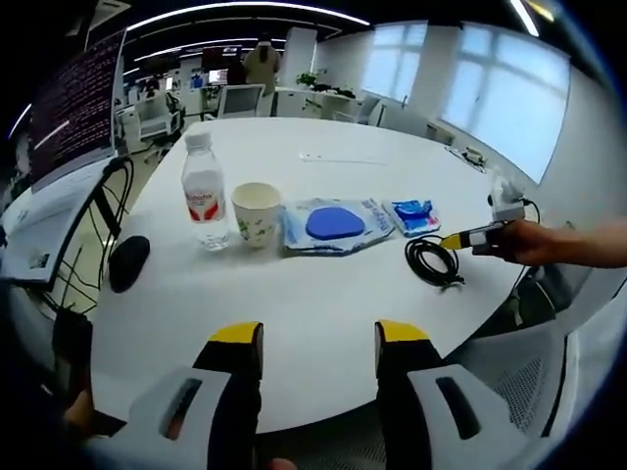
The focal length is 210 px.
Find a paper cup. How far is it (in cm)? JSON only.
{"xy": [256, 200], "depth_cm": 27.8}
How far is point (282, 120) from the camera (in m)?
0.922
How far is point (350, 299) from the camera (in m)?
0.267
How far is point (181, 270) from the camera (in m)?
0.247
